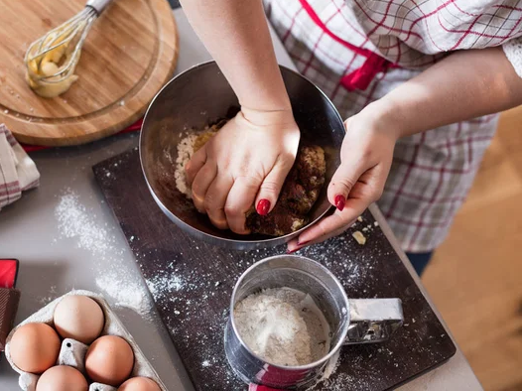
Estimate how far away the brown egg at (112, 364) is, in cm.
74.9
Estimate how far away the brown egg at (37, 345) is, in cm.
74.7
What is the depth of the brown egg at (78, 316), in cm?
77.4
